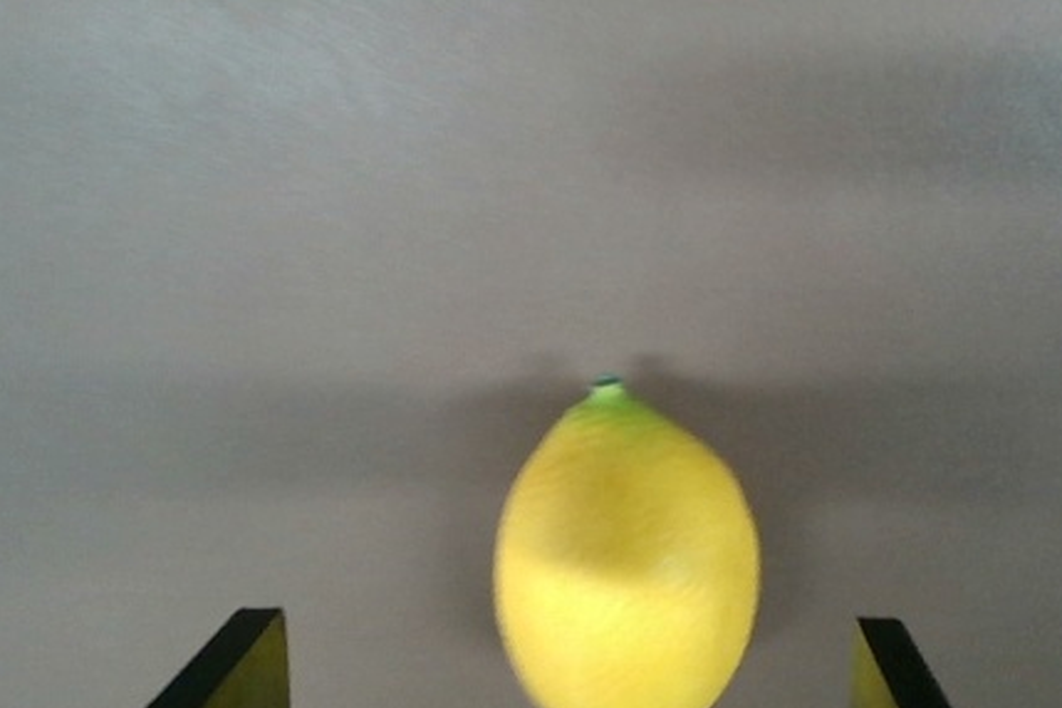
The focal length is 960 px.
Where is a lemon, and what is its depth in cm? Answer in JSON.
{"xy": [627, 573], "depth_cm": 21.6}
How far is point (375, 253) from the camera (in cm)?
25.9
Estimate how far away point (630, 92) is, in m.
0.250
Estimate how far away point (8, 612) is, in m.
0.282
